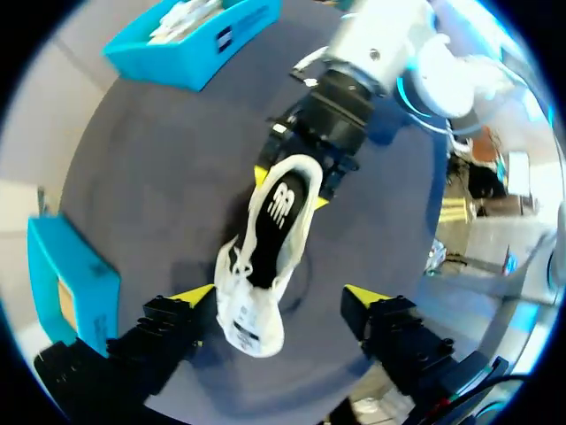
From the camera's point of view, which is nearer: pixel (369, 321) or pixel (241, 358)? Pixel (369, 321)
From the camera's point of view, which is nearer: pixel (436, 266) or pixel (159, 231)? Pixel (159, 231)
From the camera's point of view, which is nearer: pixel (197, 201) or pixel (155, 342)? Pixel (155, 342)
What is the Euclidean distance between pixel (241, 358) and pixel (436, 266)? 114.5 cm
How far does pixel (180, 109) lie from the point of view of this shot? 28.8 cm
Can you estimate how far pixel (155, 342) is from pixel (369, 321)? 9.2 cm
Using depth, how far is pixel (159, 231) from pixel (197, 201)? 9.3 cm
